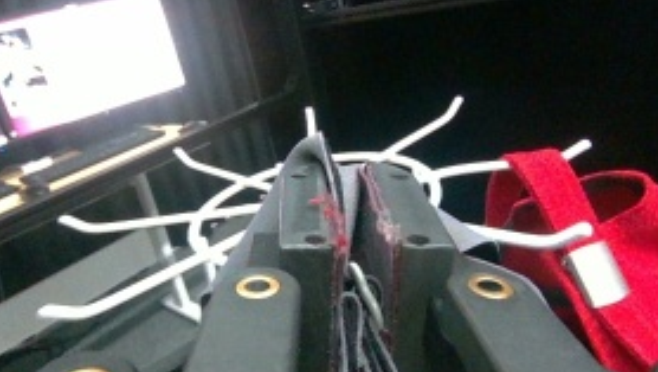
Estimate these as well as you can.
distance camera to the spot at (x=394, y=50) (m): 1.5
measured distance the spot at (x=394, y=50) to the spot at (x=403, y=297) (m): 1.5
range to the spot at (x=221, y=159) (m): 2.7
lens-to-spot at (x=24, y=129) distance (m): 1.5
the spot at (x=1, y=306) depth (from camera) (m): 1.5
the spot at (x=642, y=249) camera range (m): 0.2
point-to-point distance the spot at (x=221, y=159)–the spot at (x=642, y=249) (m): 2.5
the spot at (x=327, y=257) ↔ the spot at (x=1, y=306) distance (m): 1.8
